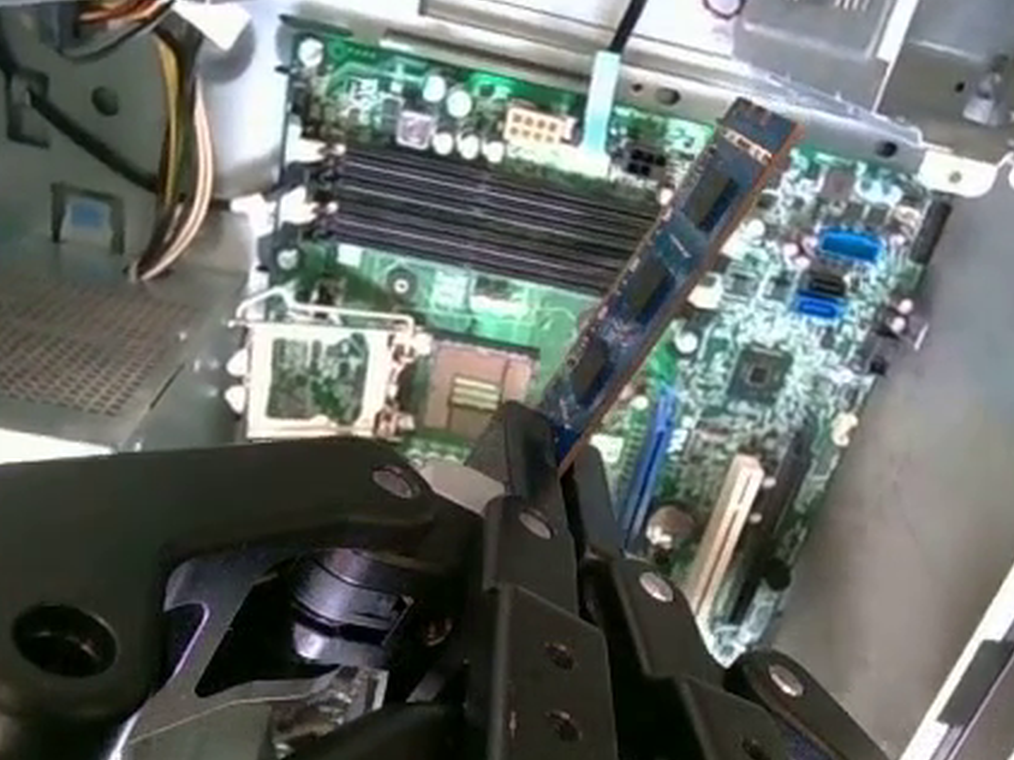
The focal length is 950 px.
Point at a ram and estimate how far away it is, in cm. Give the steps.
Position in the image: (683, 248)
Endpoints: (553, 419), (773, 113)
Size in pixels = sqrt((773 - 553)^2 + (419 - 113)^2) = 377 px
Actual size ≈ 5.6 cm
Depth = focal length * actual size / size in pixels = 950 * 5.6 / 377 = 14.1 cm
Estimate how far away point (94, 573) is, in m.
0.076
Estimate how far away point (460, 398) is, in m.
0.386
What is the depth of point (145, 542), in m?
0.083
